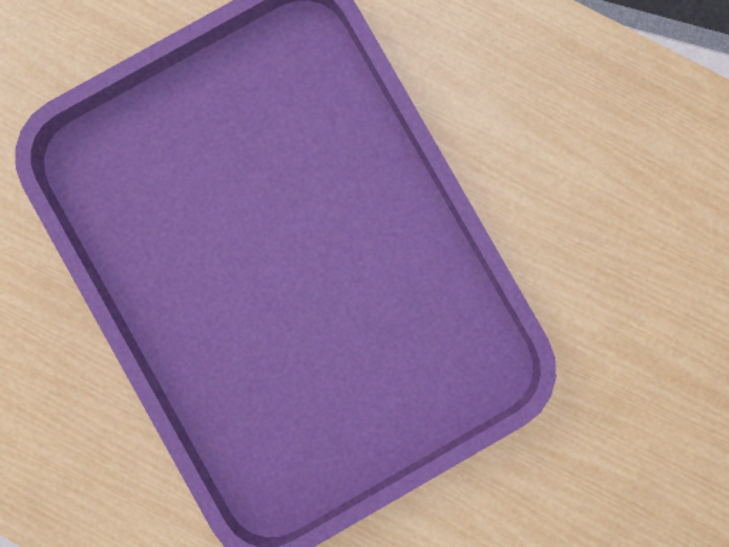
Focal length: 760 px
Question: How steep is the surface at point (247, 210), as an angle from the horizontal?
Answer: 0°

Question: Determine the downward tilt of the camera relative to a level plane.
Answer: 87°

